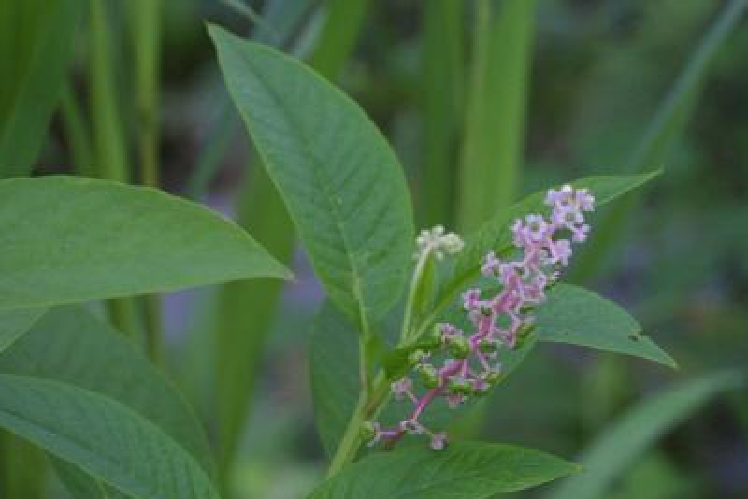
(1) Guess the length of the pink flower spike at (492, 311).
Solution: That's around 9.1 cm.
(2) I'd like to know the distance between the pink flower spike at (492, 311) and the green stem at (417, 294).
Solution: Around 3.7 cm.
